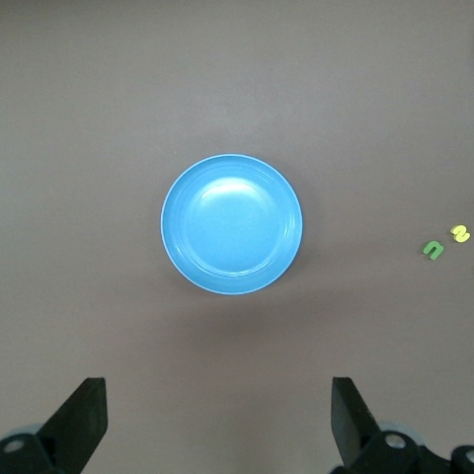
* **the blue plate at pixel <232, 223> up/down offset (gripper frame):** up: 54 mm
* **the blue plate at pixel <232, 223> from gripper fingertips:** 396 mm
